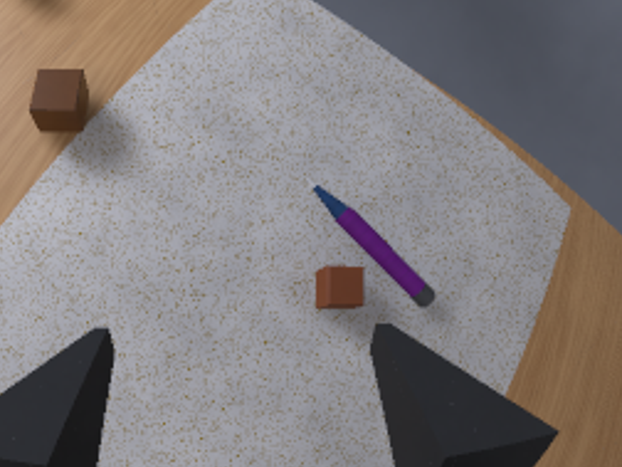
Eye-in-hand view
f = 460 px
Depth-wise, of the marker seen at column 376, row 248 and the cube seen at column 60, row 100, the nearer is the cube.
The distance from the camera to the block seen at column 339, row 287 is 26.9 cm.
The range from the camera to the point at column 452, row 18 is 146.7 cm.
